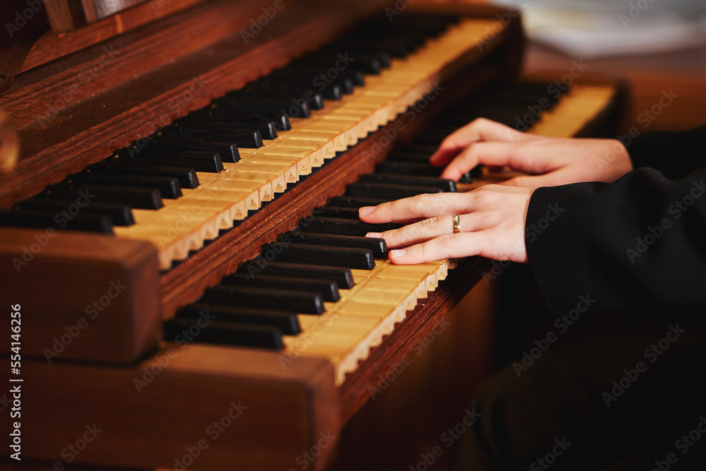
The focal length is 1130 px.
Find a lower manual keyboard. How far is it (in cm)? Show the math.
Position in the image: (373, 284)
Opposite edges: (169, 337), (610, 87)
Size in the image = sqrt((610 - 169)^2 + (337 - 87)^2) = 507 px
True size: about 50.0 cm
Distance from the camera = focal length * true size / size in the image = 1130 * 50.0 / 507 = 111.4 cm
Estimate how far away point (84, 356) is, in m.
0.998
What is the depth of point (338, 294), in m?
1.091
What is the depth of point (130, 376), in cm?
99.3
